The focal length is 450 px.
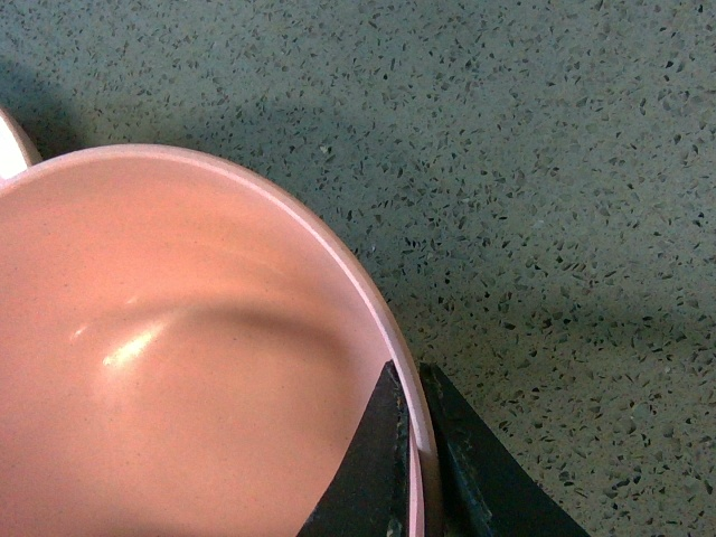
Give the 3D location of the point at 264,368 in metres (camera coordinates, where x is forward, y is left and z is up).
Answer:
(0.132, 0.028, -0.028)

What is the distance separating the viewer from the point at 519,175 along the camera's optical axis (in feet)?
0.461

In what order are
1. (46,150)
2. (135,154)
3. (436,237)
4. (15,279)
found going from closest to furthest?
(135,154) → (15,279) → (436,237) → (46,150)

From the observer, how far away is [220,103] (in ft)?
0.566

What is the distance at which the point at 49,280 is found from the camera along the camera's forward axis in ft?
0.395

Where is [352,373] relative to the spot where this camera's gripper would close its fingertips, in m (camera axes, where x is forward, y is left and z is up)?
(0.023, 0.009, -0.005)

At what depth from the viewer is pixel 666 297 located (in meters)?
0.126

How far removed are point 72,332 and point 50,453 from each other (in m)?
0.035

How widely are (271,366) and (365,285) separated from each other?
63 millimetres

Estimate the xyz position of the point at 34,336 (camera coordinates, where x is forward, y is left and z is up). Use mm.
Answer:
(126, 92, -18)

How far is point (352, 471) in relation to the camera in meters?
0.067

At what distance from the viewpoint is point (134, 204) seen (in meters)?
0.106

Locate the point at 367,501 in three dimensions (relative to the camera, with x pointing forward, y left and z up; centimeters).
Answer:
(6.2, -0.1, -3.2)

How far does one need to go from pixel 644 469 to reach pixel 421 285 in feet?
0.266

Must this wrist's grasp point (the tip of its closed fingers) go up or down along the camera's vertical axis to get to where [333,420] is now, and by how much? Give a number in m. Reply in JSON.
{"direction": "down", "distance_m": 0.019}

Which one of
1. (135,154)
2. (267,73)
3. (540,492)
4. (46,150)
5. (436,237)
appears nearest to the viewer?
(540,492)

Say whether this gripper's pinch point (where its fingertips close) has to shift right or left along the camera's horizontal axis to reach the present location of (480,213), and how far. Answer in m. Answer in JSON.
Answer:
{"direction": "right", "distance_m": 0.031}

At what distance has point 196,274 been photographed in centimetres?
12.8

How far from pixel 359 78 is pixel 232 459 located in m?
0.133

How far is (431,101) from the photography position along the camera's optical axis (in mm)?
151

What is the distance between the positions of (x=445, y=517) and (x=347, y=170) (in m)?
0.114

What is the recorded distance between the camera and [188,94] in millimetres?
177

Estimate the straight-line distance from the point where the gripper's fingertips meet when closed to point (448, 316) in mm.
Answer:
47

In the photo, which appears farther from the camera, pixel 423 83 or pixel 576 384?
pixel 423 83

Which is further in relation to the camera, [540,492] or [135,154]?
[135,154]

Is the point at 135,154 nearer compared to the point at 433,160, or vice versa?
the point at 135,154

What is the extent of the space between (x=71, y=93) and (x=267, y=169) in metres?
0.105
